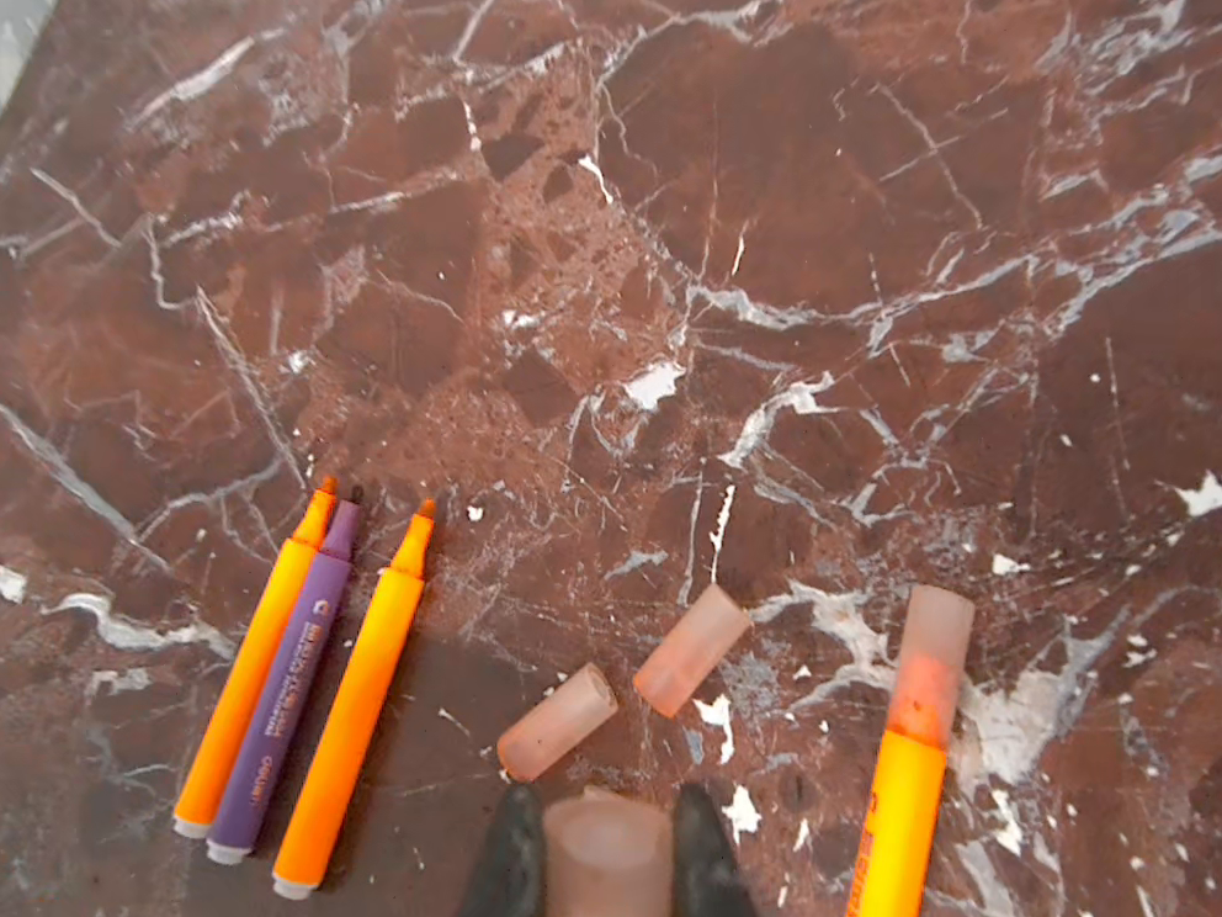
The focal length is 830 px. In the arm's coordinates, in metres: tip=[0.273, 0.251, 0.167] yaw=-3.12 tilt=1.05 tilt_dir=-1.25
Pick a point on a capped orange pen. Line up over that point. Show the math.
Capped orange pen: at (898, 819)
Going straight down, the gripper lands at: (582, 822)
Error right in the image ≈ 0.012 m
Error up in the image ≈ 0.001 m
Image right, in the arm's axes = (cos(yaw), sin(yaw)) = (cos(-3.12), sin(-3.12)) = (-1.000, -0.022)
Image up, in the arm's axes = (-sin(yaw), cos(yaw)) = (0.022, -1.000)
Move = error right × image right + error up × image up = 0.012 × (-1.000, -0.022) + 0.001 × (0.022, -1.000) = (-0.012, -0.001) m
New position = tip + move = (0.273, 0.251) + (-0.012, -0.001) = (0.261, 0.250) m
Distance to move = √((-0.012)² + (-0.001)²) = 0.012 m
Already lined up (within 0.02 m)? 0.012 < 0.02, so yes
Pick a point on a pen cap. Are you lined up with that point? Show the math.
Pen cap: at (602, 908)
Going straight down, the gripper lands at: (582, 822)
Error right in the image ≈ 0.006 m
Error up in the image ≈ -0.007 m
Image right, in the arm's axes = (cos(yaw), sin(yaw)) = (cos(-3.12), sin(-3.12)) = (-1.000, -0.022)
Image up, in the arm's axes = (-sin(yaw), cos(yaw)) = (0.022, -1.000)
Move = error right × image right + error up × image up = 0.006 × (-1.000, -0.022) + (-0.007) × (0.022, -1.000) = (-0.006, 0.007) m
New position = tip + move = (0.273, 0.251) + (-0.006, 0.007) = (0.267, 0.258) m
Distance to move = √((-0.006)² + 0.007²) = 0.009 m
Lined up (within 0.02 m)? 0.009 < 0.02, so yes
